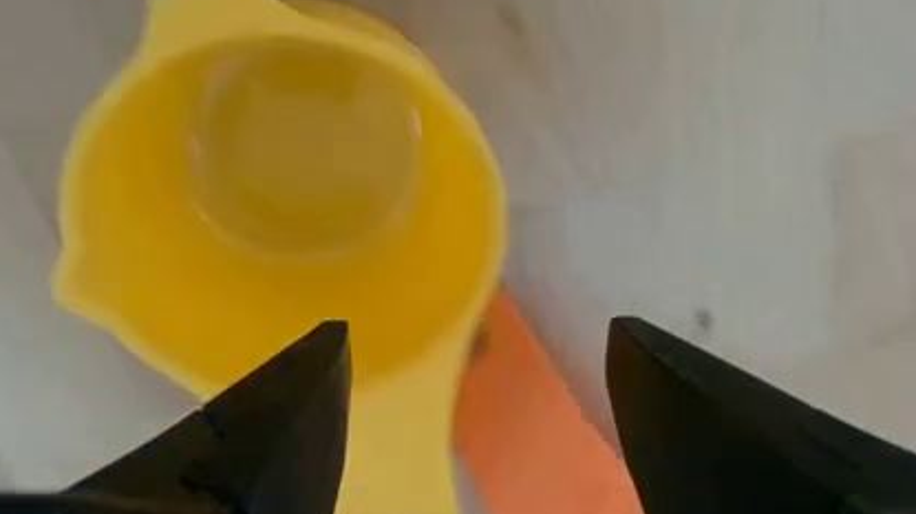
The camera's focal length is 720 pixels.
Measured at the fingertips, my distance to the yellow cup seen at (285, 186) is 7.5 centimetres.
